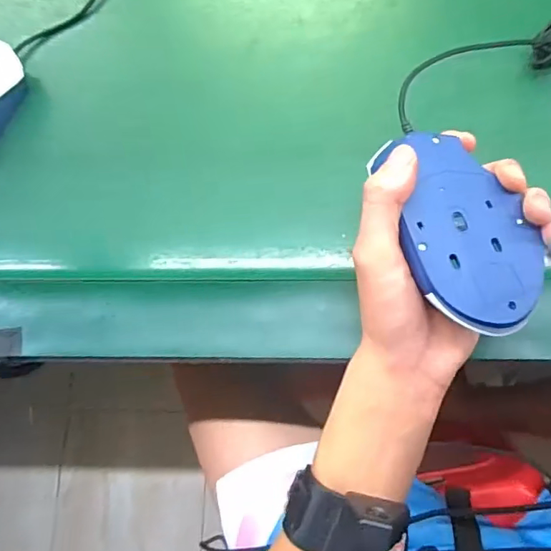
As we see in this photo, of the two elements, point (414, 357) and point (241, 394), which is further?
point (241, 394)

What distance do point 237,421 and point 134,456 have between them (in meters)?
0.66

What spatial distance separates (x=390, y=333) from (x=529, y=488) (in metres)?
0.39

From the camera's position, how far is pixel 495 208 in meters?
0.26

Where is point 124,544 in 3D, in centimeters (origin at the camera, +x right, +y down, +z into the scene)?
(-30.3, 55.5, 111.0)

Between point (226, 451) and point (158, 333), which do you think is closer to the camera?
point (158, 333)

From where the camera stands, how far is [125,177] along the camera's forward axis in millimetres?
433

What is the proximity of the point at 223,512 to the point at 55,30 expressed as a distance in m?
0.46

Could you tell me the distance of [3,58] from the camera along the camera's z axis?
41.7 cm

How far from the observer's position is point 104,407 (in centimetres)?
114.4

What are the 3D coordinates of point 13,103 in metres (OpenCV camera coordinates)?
(-0.199, -0.133, 0.420)

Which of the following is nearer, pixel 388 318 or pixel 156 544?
pixel 388 318

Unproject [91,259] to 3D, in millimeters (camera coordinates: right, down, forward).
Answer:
(-139, -12, 415)

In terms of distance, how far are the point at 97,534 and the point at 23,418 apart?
0.30 meters

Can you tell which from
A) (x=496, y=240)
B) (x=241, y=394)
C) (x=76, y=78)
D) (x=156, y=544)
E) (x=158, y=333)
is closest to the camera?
(x=496, y=240)

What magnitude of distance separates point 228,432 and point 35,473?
770 mm

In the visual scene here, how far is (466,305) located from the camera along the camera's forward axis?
246 millimetres

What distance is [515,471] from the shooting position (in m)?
0.54

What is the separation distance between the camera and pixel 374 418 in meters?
0.28

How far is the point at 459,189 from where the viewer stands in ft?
0.87

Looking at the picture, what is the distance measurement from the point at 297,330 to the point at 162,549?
0.97 m

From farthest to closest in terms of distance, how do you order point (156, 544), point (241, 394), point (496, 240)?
point (156, 544) > point (241, 394) > point (496, 240)

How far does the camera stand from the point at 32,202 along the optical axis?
422mm
